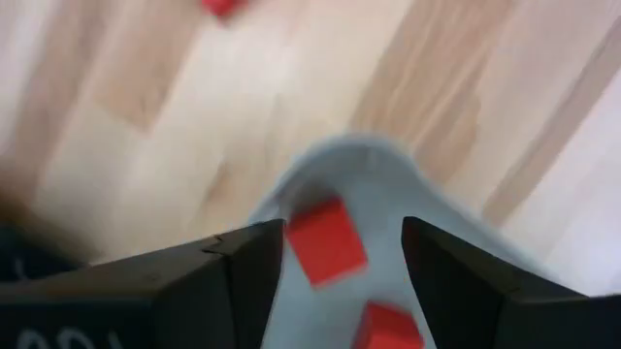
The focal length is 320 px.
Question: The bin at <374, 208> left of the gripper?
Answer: No.

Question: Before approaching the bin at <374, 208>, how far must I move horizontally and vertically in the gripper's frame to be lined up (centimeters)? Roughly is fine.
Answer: Right: 2 cm; down: 2 cm.

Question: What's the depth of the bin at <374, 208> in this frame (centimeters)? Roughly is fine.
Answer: ~18 cm.

